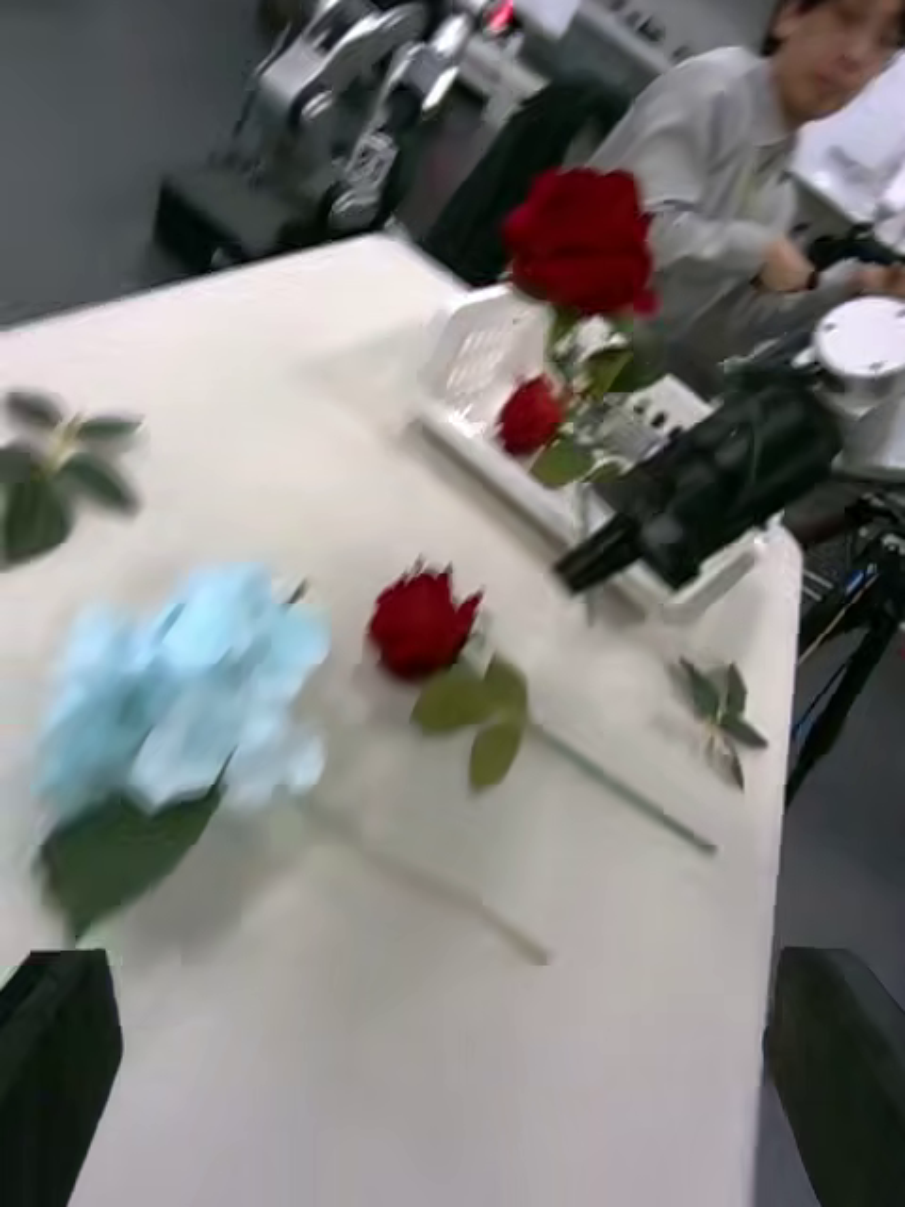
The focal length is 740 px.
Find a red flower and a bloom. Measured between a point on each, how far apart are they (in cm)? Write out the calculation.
Red flower: at (415, 627), depth ≈ 49.0 cm
Bloom: at (528, 417), depth ≈ 73.3 cm
Gap in the image plane ≈ 22.4 cm
Depth gap = 73.3 - 49.0 = 24.3 cm
Distance = √(gap in the image plane² + depth gap²) = √(22.4² + 24.3²) = 33.0 cm
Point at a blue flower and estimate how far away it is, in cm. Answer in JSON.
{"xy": [221, 681], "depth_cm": 32.5}
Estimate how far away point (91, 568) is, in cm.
46.1
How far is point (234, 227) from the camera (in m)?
2.064
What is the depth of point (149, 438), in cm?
55.8
